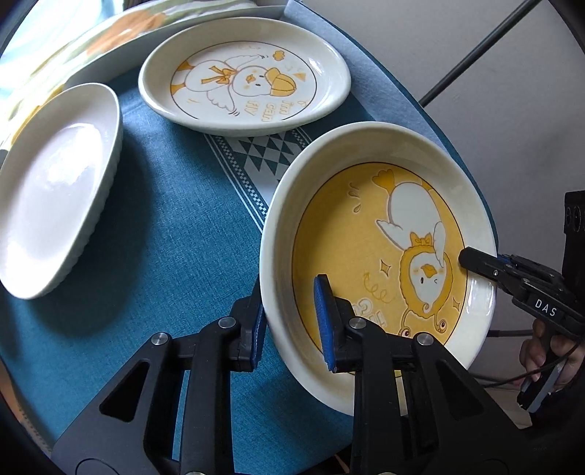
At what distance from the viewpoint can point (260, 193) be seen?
0.414ft

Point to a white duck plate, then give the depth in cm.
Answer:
(245, 77), 14.2 cm

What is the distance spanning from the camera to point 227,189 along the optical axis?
12.3 cm

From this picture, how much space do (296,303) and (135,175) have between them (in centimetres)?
12.3

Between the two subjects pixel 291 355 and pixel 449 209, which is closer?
pixel 291 355

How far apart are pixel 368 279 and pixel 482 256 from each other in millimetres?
103

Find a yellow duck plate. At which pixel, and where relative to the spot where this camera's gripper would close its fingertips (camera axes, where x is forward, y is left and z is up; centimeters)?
(366, 234), offset (0.4, -4.6, 2.8)

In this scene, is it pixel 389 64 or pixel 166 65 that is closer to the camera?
pixel 166 65

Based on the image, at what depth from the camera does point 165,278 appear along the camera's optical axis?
0.103m

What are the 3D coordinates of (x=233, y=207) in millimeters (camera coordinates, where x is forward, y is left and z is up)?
(121, 32, 9)

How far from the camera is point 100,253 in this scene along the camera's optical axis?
0.095m

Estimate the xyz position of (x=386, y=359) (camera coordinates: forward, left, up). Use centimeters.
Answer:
(5.7, -3.0, -4.3)

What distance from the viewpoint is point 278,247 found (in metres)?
0.106

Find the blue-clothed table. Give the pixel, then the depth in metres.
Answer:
(176,227), 0.112 metres

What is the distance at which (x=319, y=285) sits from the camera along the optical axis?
10.3 cm

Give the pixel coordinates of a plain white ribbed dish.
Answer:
(55,183)

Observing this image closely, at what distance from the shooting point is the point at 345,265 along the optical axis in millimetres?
126

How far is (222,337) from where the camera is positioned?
0.069m

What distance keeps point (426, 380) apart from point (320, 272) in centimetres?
8.2

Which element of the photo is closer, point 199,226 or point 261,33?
point 199,226

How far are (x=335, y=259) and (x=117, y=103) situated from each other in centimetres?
16.2
